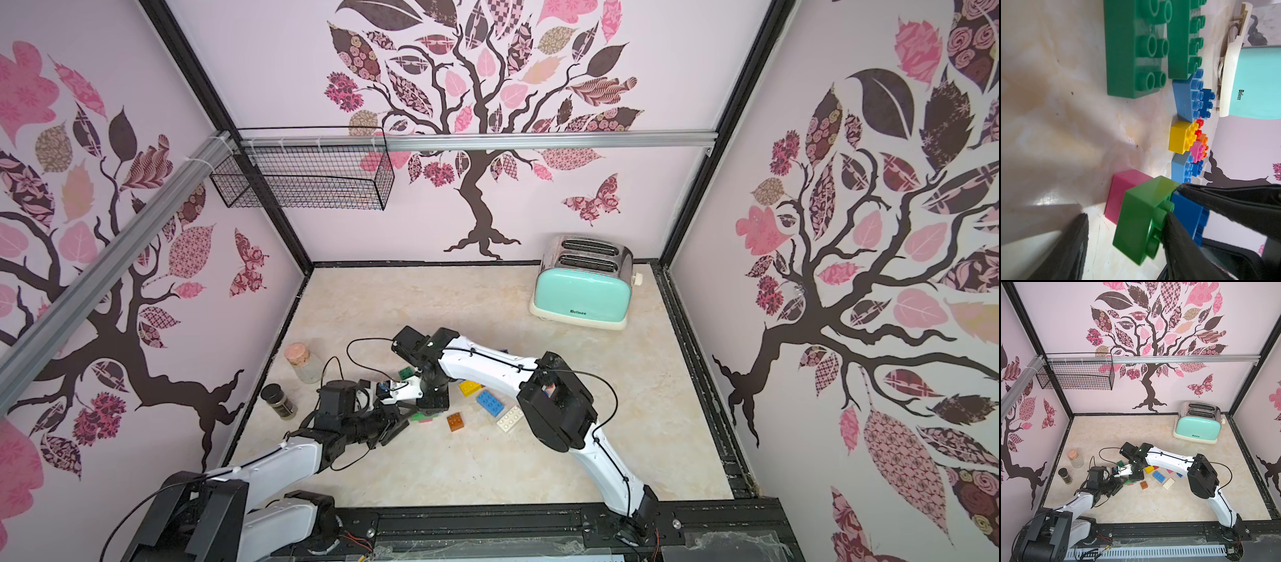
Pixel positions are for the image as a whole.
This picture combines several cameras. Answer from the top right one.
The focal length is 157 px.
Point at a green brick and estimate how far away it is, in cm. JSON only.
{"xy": [1140, 219], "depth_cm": 8.4}
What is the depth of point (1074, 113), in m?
0.073
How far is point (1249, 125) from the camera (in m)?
0.681
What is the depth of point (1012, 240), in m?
0.063
